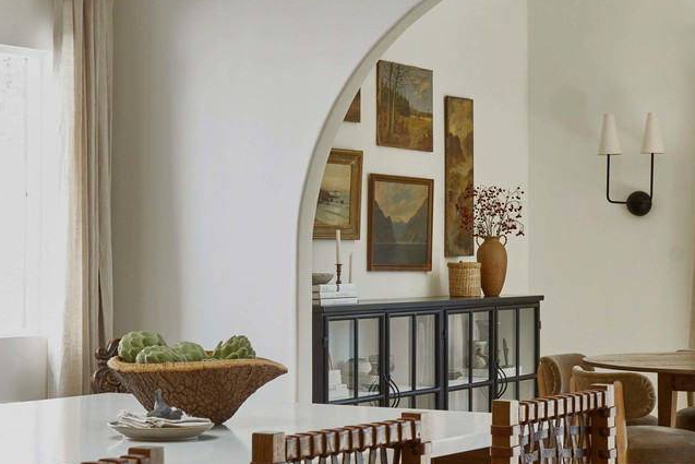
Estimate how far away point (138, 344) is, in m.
3.084
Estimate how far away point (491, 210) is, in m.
8.219
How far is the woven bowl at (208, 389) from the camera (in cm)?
299.6
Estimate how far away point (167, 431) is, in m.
2.889
